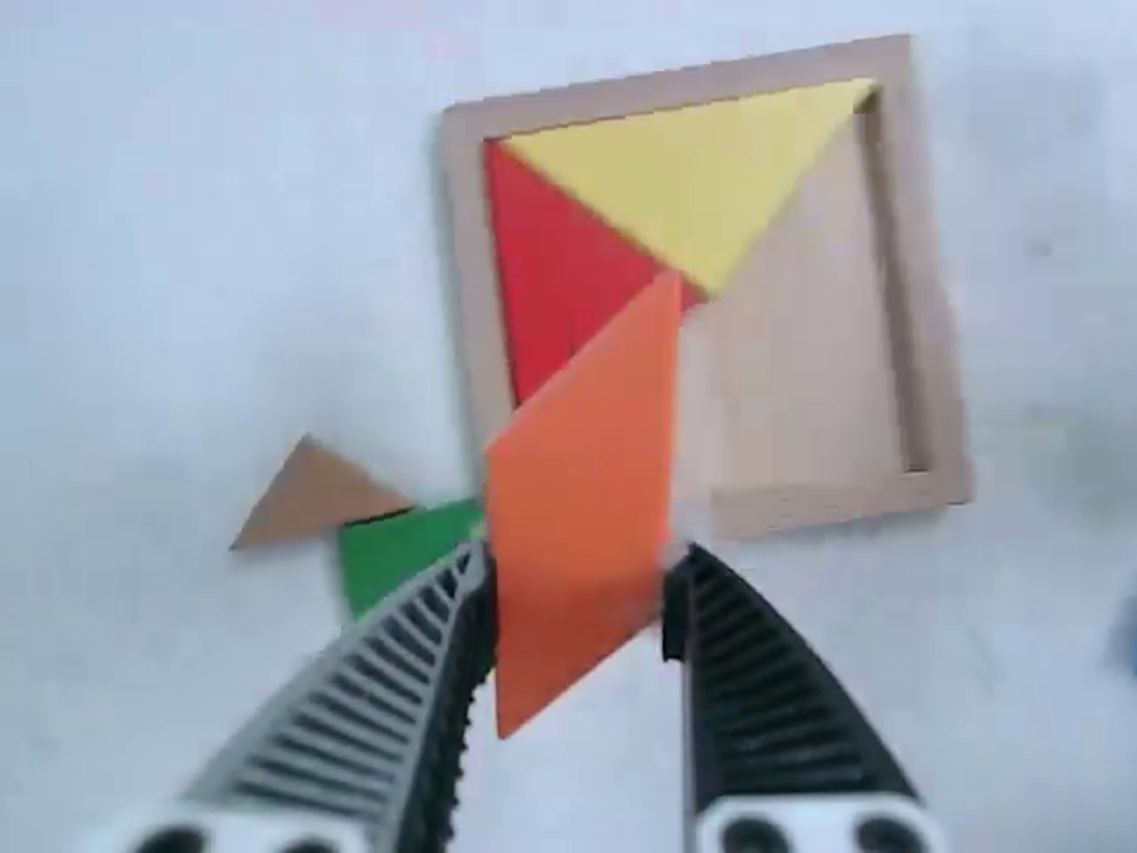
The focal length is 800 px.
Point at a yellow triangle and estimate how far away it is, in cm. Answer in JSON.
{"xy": [702, 159], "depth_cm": 20.4}
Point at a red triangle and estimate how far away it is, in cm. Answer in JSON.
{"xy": [562, 283], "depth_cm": 20.3}
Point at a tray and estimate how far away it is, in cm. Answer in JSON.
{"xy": [930, 358], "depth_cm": 20.1}
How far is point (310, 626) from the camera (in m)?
0.210
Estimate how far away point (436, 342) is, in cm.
21.1
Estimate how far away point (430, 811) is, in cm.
8.0
